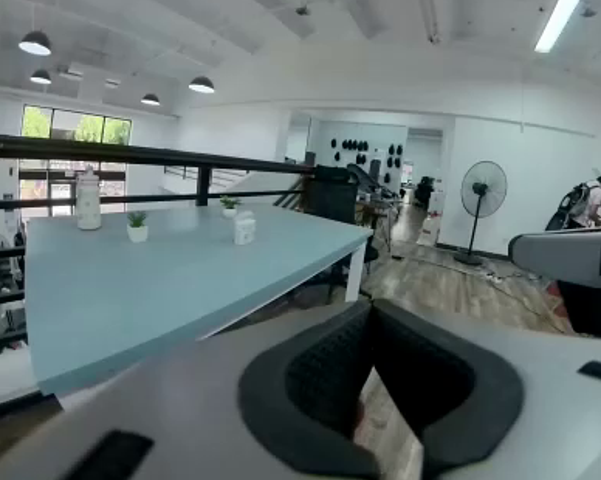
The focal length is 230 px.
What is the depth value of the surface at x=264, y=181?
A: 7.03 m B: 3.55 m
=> B: 3.55 m
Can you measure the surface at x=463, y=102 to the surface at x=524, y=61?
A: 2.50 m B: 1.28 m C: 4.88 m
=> B: 1.28 m
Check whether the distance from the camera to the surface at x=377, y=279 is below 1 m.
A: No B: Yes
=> A: No
